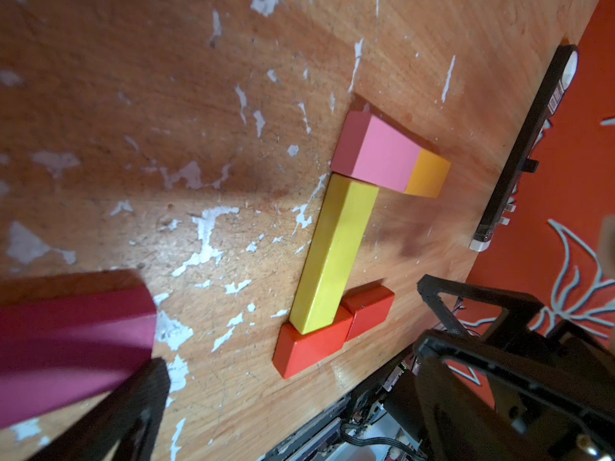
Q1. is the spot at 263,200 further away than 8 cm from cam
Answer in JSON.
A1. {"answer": true}

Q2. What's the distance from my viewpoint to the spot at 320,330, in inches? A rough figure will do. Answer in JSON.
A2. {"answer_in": 7}

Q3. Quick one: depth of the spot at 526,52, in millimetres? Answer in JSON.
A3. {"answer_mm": 272}

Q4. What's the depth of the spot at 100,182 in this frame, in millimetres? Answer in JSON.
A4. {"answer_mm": 71}

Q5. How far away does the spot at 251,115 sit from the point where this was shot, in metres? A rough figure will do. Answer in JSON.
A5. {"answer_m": 0.10}

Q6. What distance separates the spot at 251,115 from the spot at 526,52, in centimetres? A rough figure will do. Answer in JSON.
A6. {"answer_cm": 33}

